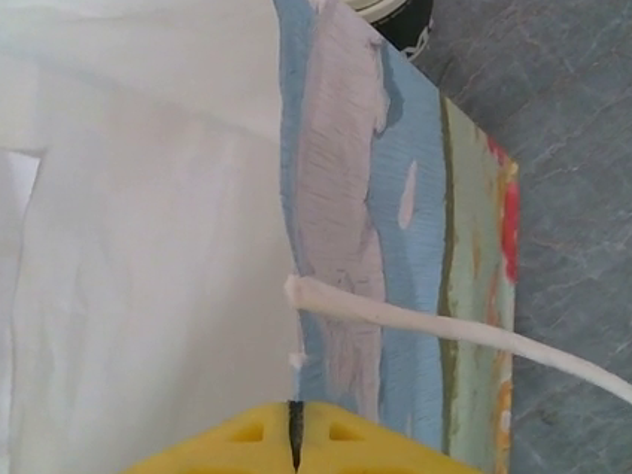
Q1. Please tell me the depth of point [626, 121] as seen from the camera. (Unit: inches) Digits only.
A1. 13.4

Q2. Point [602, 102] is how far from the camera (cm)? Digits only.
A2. 34.6

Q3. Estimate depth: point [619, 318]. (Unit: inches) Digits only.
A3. 13.2

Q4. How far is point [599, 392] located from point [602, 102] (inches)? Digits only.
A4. 6.6

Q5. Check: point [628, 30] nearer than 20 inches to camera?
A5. yes

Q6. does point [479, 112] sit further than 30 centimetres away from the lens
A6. yes

